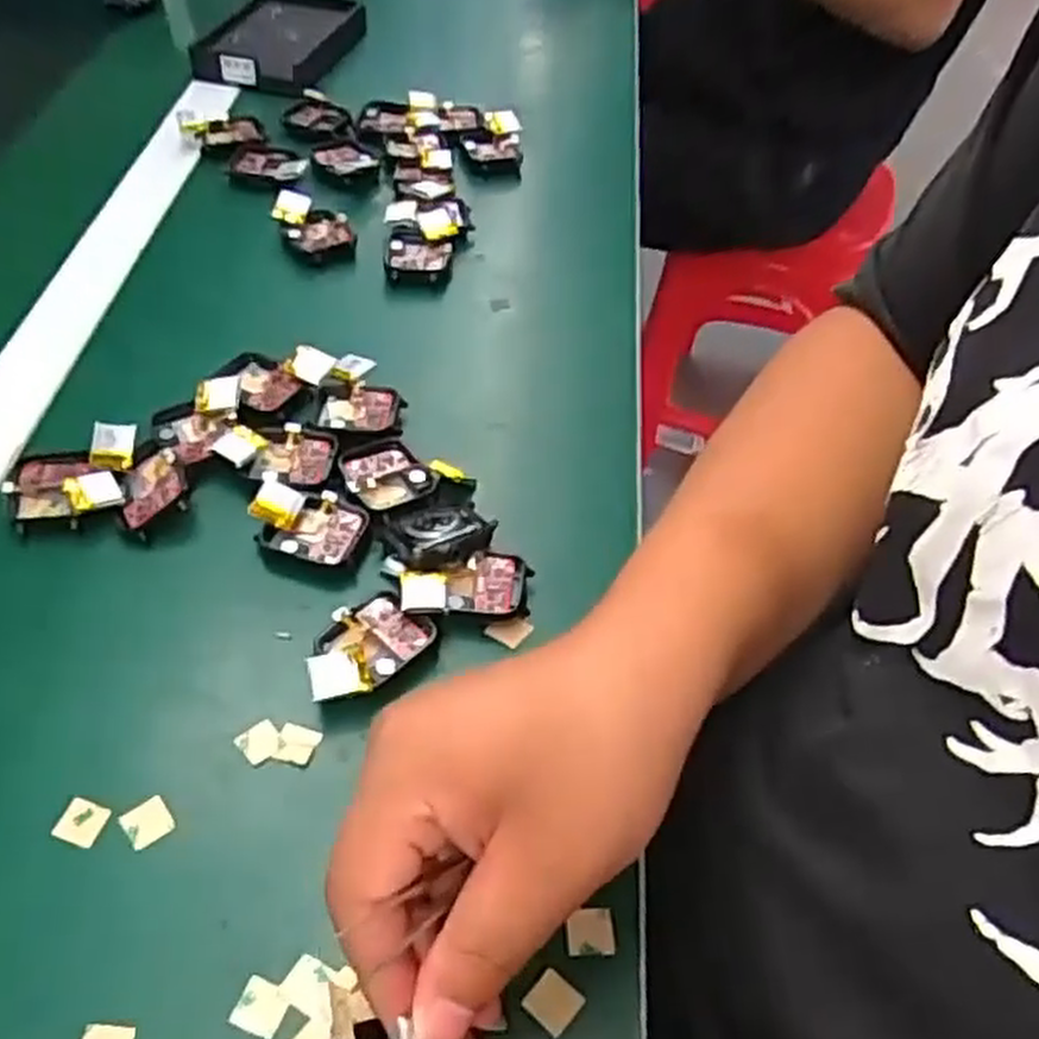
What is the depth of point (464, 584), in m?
0.39
